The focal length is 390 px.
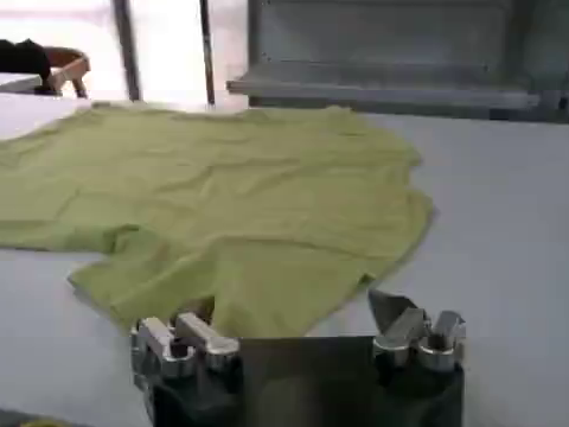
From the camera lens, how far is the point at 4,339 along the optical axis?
219 millimetres

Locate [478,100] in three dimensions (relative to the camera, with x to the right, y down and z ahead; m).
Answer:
(0.550, -0.321, 1.113)

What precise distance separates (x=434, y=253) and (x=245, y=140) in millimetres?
300

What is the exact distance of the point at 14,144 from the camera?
0.509m

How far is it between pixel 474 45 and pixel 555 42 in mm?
240

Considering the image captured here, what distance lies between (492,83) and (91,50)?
179.9cm

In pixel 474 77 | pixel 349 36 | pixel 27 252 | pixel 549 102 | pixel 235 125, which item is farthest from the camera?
pixel 349 36

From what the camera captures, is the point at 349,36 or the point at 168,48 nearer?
the point at 349,36

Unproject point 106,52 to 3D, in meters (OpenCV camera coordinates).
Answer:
(-0.877, -0.787, 1.929)

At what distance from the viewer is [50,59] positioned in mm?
1839

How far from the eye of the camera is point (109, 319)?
23.2 centimetres

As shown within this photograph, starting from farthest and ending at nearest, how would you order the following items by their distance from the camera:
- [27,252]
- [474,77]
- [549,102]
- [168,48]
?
[168,48] > [474,77] > [549,102] > [27,252]

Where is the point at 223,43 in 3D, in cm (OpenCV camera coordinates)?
(-26.6, -73.7, 171.4)

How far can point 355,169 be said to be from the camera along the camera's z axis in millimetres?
427

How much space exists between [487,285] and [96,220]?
0.307 metres

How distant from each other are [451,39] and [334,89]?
54.7cm

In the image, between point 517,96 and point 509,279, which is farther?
point 517,96

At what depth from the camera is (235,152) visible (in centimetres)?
47.5

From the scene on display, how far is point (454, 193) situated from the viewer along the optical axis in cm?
37.6

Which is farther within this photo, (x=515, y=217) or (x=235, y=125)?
(x=235, y=125)

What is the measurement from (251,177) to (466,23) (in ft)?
4.273

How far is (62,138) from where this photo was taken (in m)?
0.538

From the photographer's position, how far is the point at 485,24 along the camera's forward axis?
4.397 ft
